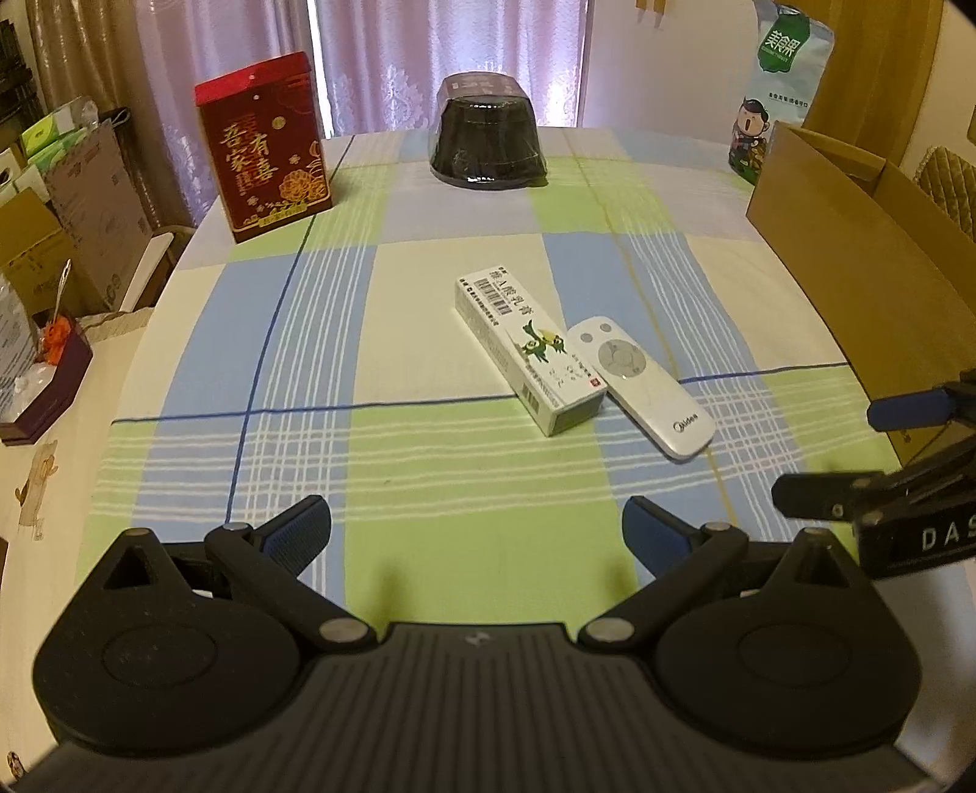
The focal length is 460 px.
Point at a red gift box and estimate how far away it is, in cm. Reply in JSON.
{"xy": [259, 122], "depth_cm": 30.9}
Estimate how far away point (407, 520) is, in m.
0.23
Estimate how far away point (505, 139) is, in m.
0.41
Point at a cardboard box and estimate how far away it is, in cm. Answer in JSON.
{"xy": [557, 387], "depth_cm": 25.3}
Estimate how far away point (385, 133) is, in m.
0.54
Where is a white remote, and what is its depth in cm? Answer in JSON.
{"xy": [656, 400], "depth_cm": 26.1}
